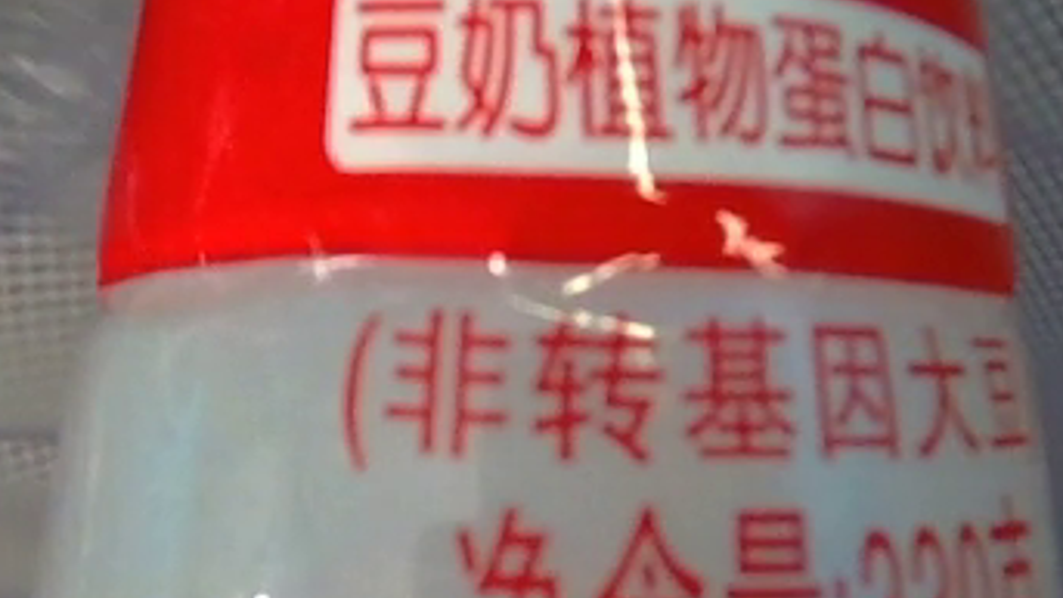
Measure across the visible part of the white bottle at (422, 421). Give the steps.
Real span ≈ 5.4 cm
Edges: (72, 421), (1033, 421)
Apparent span = 1033 - 72 = 961 px
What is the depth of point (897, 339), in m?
0.062
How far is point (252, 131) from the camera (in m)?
0.061
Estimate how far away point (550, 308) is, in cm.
5.7
